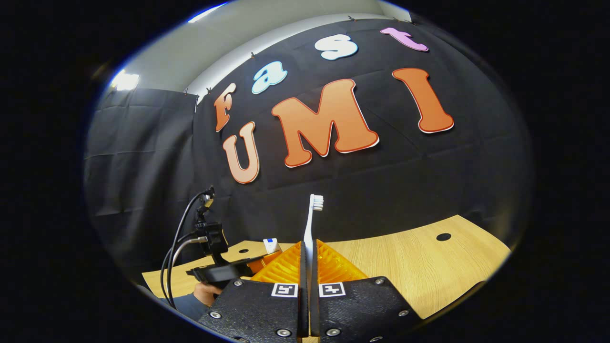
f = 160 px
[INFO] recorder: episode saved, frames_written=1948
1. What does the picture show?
A fisheye view of a gripper with a white toothbrush above a wooden desk, facing a black backdrop with colourful letters reading "Fast UMI".
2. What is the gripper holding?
It is holding a white toothbrush upright.
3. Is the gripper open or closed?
Closed on an object
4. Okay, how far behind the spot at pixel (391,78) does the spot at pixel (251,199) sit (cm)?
~36.0 cm.
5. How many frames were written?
1948 frames
